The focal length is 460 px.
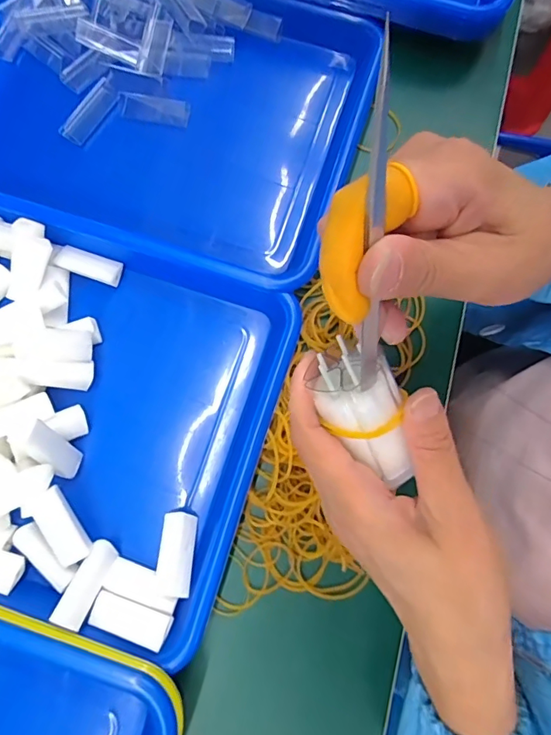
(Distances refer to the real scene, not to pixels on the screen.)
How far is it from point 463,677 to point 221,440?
0.18m

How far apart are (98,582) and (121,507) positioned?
0.04 meters

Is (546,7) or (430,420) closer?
(430,420)

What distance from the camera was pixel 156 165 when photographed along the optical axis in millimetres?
356

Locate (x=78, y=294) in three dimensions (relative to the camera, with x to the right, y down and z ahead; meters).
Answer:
(-0.144, -0.055, 0.331)

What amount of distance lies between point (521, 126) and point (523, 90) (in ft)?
0.37

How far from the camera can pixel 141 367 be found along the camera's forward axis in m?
0.33

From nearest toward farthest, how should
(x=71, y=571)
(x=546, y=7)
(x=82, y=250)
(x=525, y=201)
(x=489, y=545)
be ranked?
(x=525, y=201), (x=489, y=545), (x=71, y=571), (x=82, y=250), (x=546, y=7)

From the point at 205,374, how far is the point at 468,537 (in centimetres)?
19.6

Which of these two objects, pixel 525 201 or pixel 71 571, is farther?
pixel 71 571

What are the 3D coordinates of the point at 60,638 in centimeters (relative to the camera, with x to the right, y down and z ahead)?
(-11.8, 14.5, 26.7)

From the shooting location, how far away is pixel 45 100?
361 mm

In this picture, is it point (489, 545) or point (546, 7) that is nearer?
point (489, 545)

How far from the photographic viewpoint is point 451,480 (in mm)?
204

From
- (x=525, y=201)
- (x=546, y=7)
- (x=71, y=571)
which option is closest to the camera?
(x=525, y=201)

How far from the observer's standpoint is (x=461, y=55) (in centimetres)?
37.7

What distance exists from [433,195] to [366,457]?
0.12 meters

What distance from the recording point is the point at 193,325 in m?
0.34

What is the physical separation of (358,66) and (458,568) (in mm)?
376

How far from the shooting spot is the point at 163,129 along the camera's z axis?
35.8 centimetres

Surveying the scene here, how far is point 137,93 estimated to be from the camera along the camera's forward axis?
35.2 cm

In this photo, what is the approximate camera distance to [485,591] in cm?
19.9

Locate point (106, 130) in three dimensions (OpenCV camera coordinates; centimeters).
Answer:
(-13.8, -19.4, 35.6)
